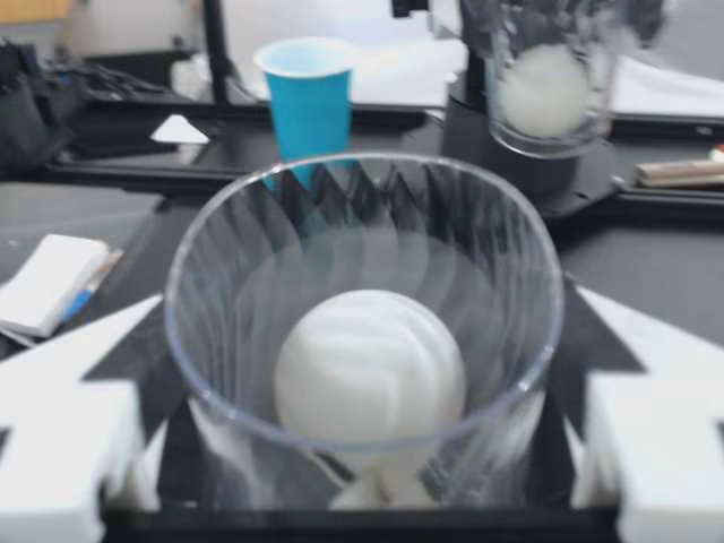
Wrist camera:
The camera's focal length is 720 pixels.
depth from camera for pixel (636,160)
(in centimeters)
Looks like 72.9 centimeters.
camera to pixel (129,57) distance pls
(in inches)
86.7 inches, roughly.
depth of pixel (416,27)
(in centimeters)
I'd say 100.0 centimeters.
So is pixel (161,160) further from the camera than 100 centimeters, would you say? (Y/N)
N
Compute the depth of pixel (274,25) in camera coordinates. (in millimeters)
It's about 1013 millimeters away.
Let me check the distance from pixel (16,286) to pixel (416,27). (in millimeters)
669 millimeters or so.
